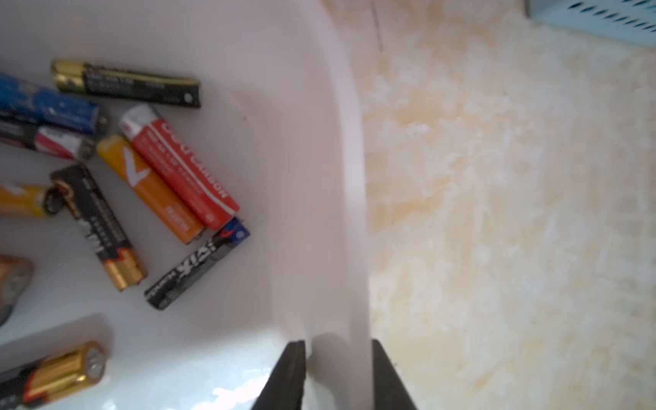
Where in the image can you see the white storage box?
[279,99]

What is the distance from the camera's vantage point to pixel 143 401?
10.4 centimetres

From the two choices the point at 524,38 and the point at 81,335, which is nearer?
the point at 81,335

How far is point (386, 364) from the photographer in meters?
0.08

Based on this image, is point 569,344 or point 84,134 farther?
point 569,344

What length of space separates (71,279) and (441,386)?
0.663ft

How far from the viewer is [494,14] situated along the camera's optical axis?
17.7 centimetres

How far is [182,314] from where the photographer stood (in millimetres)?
108

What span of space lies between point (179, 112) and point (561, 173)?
27.1cm

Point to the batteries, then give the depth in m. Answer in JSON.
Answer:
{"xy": [150, 187], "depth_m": 0.097}

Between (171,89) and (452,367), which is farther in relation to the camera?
(452,367)

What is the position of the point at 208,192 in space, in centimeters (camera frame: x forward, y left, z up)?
(10.1, 4.6, 0.5)

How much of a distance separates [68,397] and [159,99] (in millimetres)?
111

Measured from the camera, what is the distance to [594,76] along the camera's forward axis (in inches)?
8.74

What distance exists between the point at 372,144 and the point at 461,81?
79 mm

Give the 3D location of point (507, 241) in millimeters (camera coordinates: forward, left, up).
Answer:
(186, -130, -25)

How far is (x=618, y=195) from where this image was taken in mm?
240

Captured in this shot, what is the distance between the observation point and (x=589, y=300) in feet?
0.74

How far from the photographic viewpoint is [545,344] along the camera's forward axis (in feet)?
0.67
